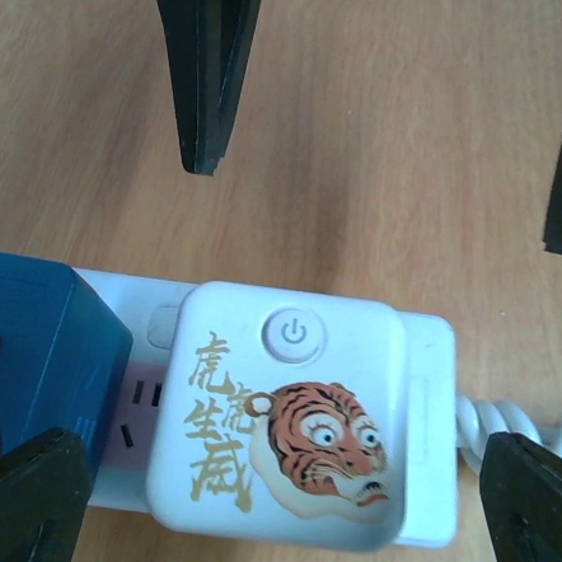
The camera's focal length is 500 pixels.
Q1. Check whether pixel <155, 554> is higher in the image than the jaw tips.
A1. No.

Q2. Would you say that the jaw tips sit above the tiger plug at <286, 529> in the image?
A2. Yes.

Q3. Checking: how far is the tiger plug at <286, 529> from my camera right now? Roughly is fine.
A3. 10 centimeters.

